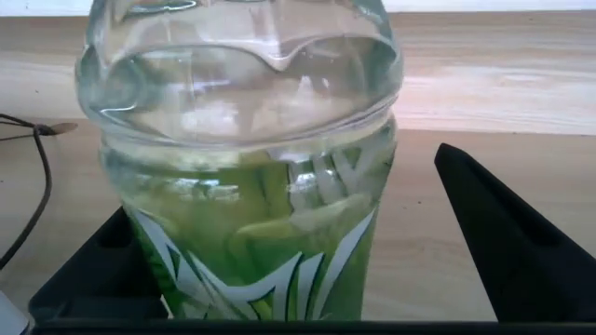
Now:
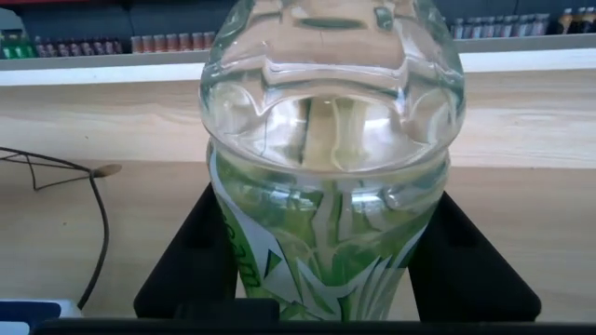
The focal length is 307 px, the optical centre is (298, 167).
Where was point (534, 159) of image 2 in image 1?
[517, 124]
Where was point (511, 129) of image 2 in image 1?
[497, 90]
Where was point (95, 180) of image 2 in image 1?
[41, 137]
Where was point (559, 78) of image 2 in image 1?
[551, 32]
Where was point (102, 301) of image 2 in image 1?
[33, 261]
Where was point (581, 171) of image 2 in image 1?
[564, 137]
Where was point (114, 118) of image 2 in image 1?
[67, 70]
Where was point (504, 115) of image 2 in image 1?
[490, 74]
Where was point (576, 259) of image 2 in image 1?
[555, 221]
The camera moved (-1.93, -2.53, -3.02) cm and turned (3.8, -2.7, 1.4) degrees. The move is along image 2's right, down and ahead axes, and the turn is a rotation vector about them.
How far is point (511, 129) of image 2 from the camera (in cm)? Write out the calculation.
In image 1: (497, 90)
Lens distortion: small
Corrected for the turn = (497, 90) rotated by (-3.8, 2.7, -1.4) degrees = (513, 104)
Shift in y = 104 − 129 = -25 px
Pixels from centre = 104 − 167 = -63 px
Depth = (focal length × move down − pixels from centre × move ahead) ÷ shift = (307 × (-2.53) − (-63) × (-3.02)) ÷ (-25) = (-776.71 − 190.26) ÷ (-25) = -966.97 ÷ (-25) = 38.7 cm
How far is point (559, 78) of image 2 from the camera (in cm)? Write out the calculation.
In image 1: (551, 32)
Lens distortion: small
Corrected for the turn = (551, 32) rotated by (-3.8, 2.7, -1.4) degrees = (565, 44)
Shift in y = 44 − 78 = -34 px
Pixels from centre = 44 − 167 = -123 px
Depth = (focal length × move down − pixels from centre × move ahead) ÷ shift = (307 × (-2.53) − (-123) × (-3.02)) ÷ (-34) = (-776.71 − 371.46) ÷ (-34) = -1148.17 ÷ (-34) = 33.8 cm
